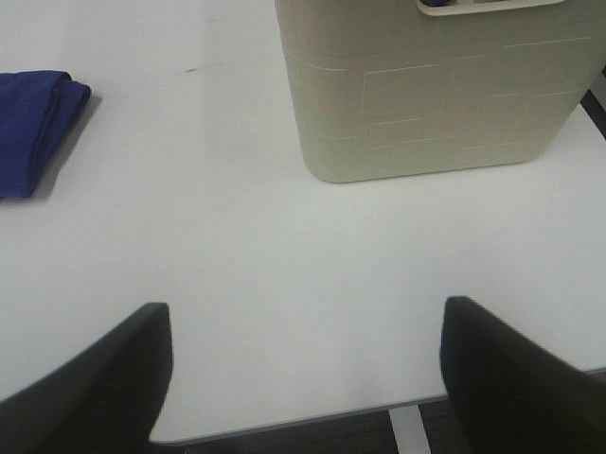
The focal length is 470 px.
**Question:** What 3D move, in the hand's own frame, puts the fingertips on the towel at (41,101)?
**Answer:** left by 214 mm, up by 14 mm and forward by 313 mm

